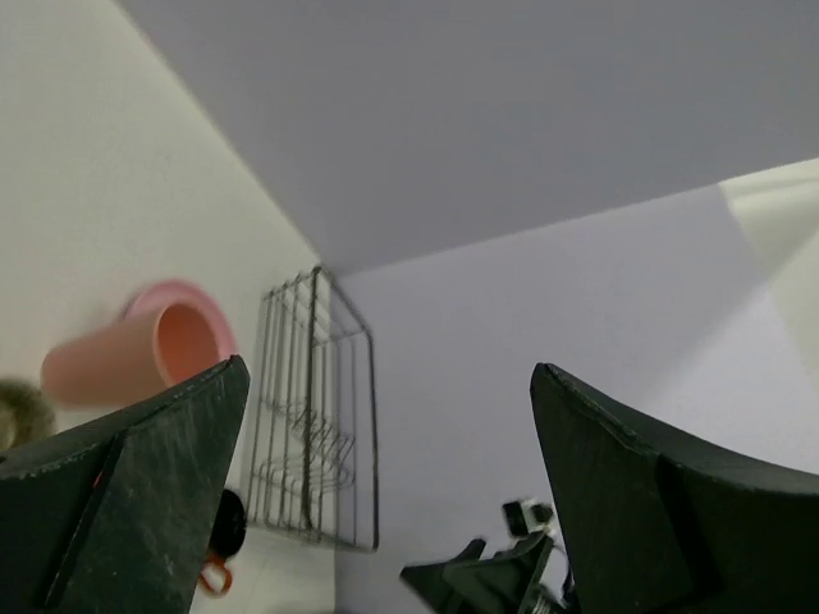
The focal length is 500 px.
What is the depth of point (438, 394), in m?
1.012
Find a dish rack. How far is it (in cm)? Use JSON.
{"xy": [297, 489], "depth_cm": 78.9}
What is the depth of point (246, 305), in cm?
75.6
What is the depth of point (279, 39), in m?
0.706
